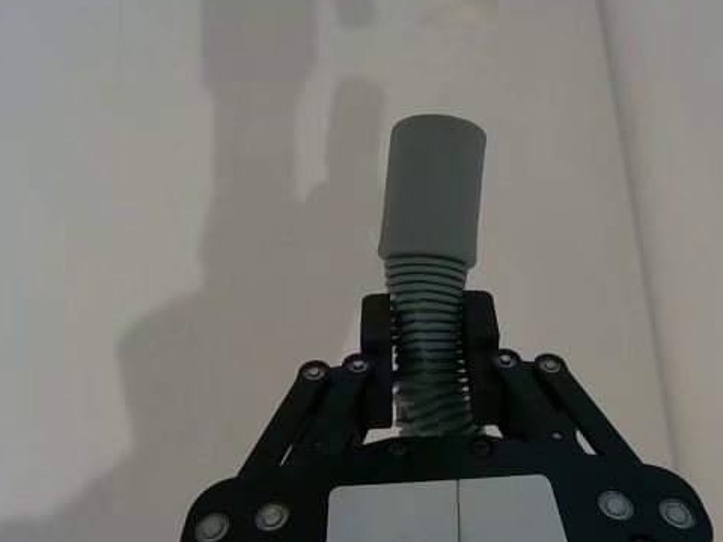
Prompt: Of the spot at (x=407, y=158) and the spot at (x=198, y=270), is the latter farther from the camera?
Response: Yep

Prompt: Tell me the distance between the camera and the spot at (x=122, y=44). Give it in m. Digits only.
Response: 0.230

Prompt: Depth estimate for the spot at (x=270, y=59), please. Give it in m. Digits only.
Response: 0.250

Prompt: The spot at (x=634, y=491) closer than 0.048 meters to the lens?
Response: Nope

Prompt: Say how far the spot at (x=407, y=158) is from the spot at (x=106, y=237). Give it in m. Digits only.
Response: 0.129

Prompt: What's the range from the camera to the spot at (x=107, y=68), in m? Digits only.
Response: 0.229

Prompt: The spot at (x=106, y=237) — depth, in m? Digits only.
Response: 0.230

